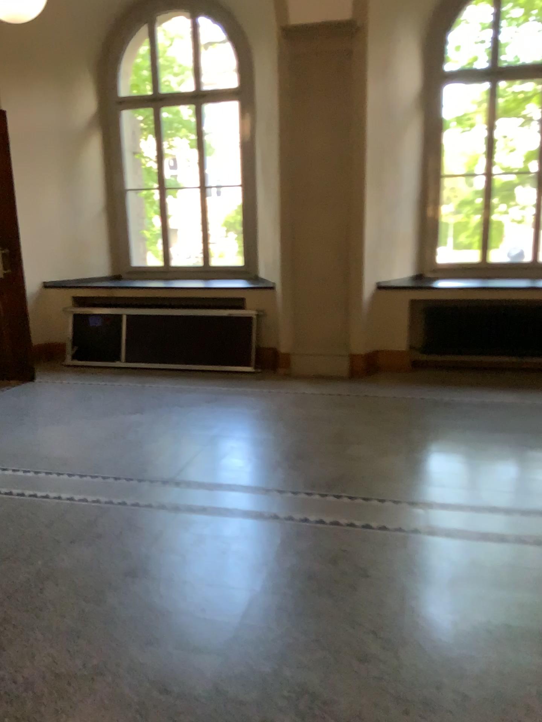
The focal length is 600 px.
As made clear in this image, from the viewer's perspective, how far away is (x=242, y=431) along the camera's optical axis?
175 inches

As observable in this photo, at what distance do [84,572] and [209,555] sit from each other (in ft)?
1.81

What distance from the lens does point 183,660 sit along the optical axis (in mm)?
2088

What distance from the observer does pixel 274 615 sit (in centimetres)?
231

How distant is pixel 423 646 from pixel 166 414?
3.12 metres

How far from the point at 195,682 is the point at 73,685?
401 mm

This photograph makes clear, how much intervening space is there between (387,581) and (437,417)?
2345mm

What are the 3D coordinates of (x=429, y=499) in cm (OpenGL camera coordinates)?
(87, -80, -327)

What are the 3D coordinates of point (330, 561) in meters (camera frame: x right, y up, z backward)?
(0.27, -0.94, -2.68)

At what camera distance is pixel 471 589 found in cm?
245

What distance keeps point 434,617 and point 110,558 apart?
1443 millimetres

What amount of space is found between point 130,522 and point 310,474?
113cm

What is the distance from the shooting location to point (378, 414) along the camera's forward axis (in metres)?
4.79

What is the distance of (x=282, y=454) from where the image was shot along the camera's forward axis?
3977 mm

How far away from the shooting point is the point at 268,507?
126 inches

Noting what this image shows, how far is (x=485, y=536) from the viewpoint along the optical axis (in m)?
2.87

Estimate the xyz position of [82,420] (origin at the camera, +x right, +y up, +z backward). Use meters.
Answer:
(-1.50, -0.54, -4.76)

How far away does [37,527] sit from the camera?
3.05m
